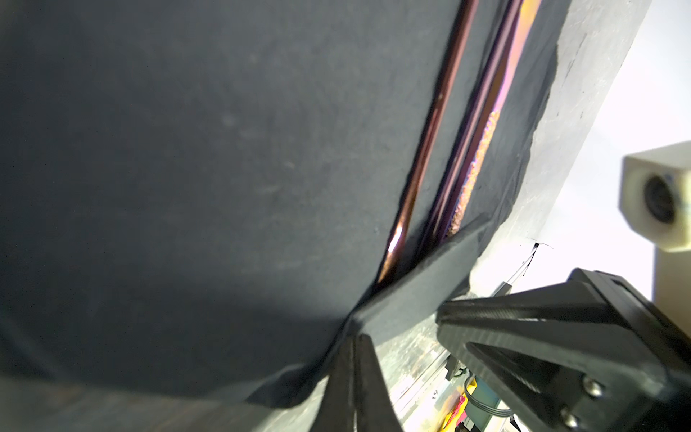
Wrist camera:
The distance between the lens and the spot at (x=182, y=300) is 0.047 m.
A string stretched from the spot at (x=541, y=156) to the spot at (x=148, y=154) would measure 0.280 m.
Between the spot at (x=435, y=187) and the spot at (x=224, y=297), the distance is 0.080 m.
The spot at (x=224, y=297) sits 0.052 m from the camera.
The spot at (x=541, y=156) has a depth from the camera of 0.222 m.
